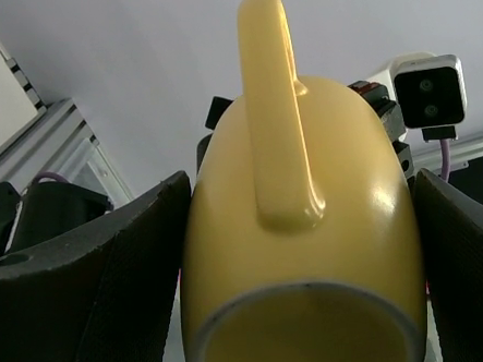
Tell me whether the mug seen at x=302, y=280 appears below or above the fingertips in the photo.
Below.

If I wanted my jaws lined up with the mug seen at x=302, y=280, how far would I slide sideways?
Right: 0.001 meters.

